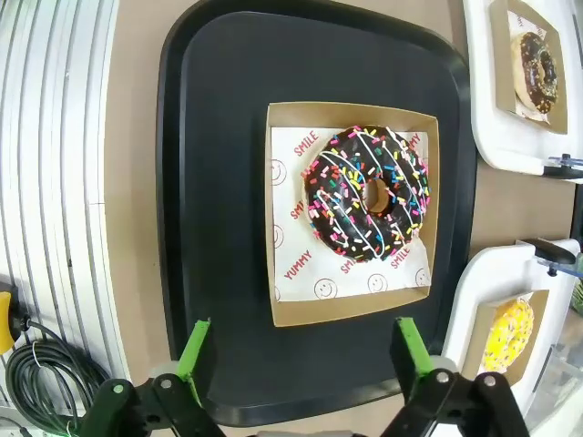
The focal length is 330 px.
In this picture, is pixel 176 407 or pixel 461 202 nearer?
pixel 176 407

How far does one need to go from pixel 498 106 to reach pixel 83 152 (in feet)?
1.365

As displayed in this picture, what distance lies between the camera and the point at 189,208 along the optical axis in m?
0.211

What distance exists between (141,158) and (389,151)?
163 mm

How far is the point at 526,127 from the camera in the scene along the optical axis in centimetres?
25.2

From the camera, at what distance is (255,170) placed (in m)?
0.214

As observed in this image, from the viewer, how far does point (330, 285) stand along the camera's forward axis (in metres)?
0.235

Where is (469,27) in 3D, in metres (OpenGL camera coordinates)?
(0.160, 0.175, -0.220)

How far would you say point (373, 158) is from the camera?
0.671 feet

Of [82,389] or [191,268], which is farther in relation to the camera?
[82,389]

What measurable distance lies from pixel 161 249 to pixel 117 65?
0.130m

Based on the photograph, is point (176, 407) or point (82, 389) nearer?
point (176, 407)

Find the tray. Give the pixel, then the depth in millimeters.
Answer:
(213, 182), 211 millimeters

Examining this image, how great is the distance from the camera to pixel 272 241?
214mm

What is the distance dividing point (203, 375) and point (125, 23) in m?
0.222

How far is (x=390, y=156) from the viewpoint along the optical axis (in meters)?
0.206

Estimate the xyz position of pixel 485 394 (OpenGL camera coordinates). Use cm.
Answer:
(5.8, -4.8, -7.6)

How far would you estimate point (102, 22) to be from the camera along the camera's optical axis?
0.264 metres
